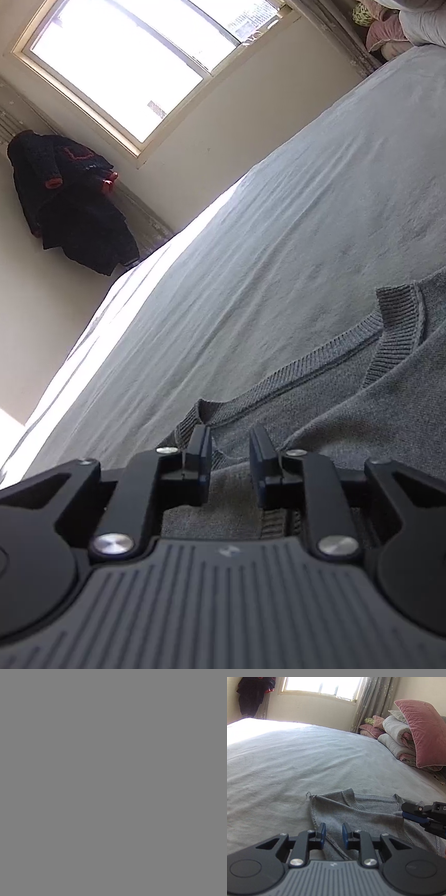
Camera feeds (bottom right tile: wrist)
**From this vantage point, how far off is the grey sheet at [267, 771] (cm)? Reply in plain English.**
Depth: 29.2 cm.

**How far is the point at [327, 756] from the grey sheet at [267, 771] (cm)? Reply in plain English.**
Somewhere around 23.6 cm.

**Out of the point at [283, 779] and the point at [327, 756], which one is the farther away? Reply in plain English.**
The point at [327, 756] lies farther out.

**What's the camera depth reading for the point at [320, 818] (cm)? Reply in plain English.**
Maybe 19.5 cm.

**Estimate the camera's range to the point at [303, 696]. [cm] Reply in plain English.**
Approximately 172.5 cm.

